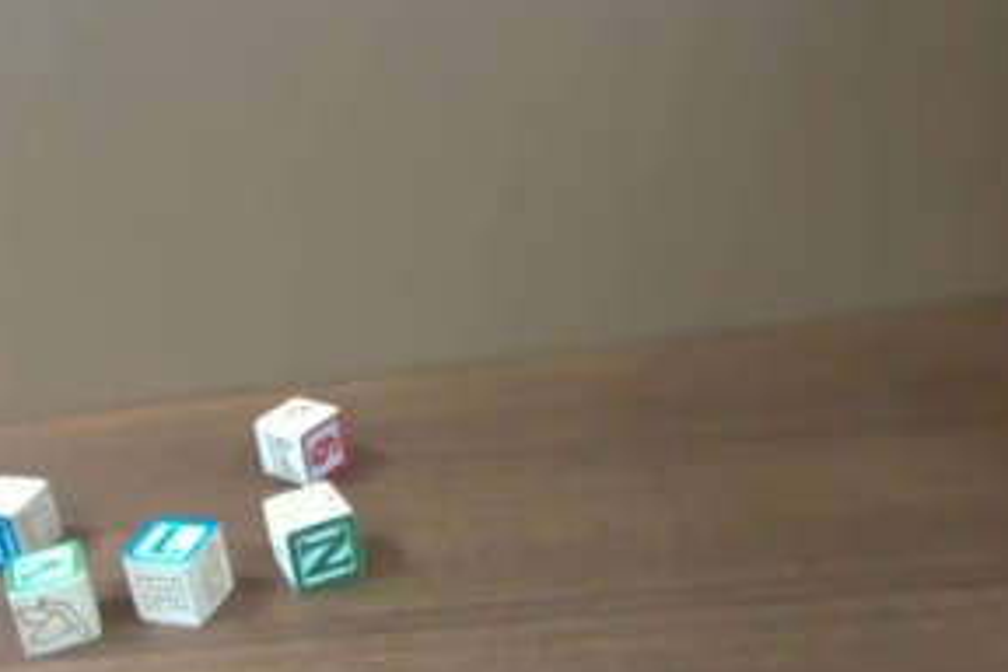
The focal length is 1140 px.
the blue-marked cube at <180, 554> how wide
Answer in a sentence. The blue-marked cube at <180, 554> measures 0.039 metres across.
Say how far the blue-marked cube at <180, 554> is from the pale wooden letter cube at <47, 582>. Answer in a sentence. The pale wooden letter cube at <47, 582> lies at a distance from the blue-marked cube at <180, 554> of about 0.053 metres.
